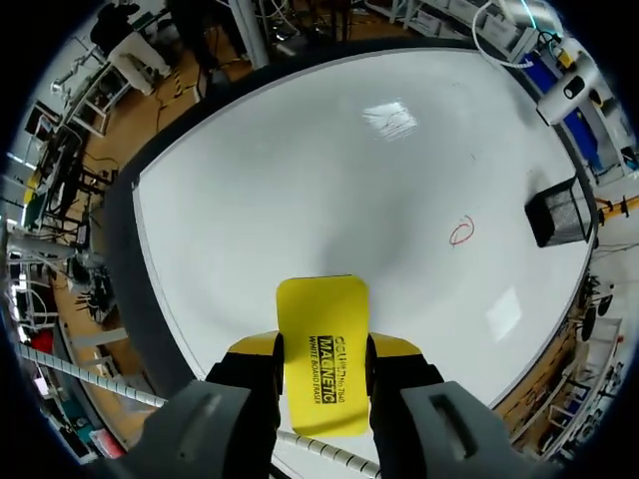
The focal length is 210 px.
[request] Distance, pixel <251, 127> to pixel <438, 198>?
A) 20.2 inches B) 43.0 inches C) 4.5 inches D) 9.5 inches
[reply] D)
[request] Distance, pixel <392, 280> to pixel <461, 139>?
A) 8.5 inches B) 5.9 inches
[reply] A)
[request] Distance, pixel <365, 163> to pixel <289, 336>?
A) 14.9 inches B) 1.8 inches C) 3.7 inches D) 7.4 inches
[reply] D)
